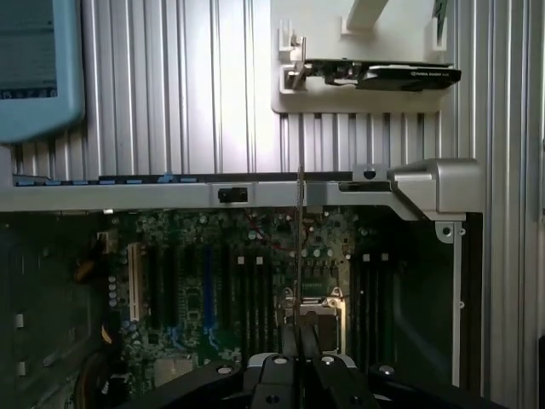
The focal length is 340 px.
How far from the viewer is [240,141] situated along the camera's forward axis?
39.4 centimetres

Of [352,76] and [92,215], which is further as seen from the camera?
[92,215]

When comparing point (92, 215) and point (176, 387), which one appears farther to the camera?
point (92, 215)

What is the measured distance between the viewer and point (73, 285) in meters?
0.333

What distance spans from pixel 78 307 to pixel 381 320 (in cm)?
32.8

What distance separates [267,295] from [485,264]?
0.863ft

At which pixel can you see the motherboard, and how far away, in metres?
(170, 230), 0.384 metres

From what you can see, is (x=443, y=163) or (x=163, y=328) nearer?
(x=443, y=163)

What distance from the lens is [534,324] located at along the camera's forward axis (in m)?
0.401

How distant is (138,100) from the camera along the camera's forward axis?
39.2 centimetres

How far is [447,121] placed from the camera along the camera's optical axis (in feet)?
1.281

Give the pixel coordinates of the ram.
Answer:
[300,248]

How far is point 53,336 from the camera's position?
301 mm

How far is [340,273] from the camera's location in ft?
1.260

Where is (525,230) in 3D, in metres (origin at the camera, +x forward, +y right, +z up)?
(0.394, 0.302, -0.026)

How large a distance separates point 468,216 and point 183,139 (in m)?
0.303

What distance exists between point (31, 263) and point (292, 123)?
0.291 m

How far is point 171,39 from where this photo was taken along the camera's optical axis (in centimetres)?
38.9

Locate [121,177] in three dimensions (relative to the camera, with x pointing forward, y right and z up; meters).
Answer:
(0.385, -0.173, 0.036)
